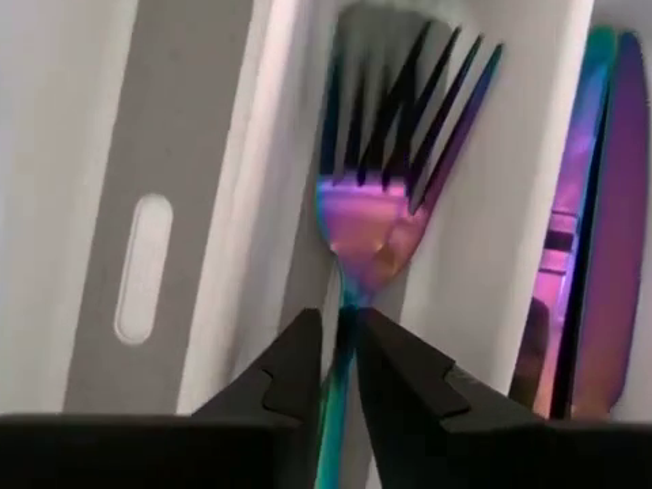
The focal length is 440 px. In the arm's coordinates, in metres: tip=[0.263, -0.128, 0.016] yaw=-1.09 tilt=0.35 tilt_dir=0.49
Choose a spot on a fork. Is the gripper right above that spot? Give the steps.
Fork: at (397, 178)
Where the gripper would land: (333, 310)
Gap right in the picture: about 0.013 m
Gap up in the picture: about 0.035 m
Picture right, in the arm's axes = (cos(yaw), sin(yaw)) = (cos(-1.09), sin(-1.09)) = (0.462, -0.887)
Picture up, in the arm's axes = (-sin(yaw), cos(yaw)) = (0.887, 0.462)
Move = gap right * picture right + gap up * picture up = 0.013 * (0.462, -0.887) + 0.035 * (0.887, 0.462) = (0.037, 0.005) m
Target = tip + move = (0.263, -0.128) + (0.037, 0.005) = (0.300, -0.123) m
Distance to move = sqrt(0.037^2 + 0.005^2) = 0.037 m
Lined up (within 0.02 m)? 0.037 >= 0.02, so no
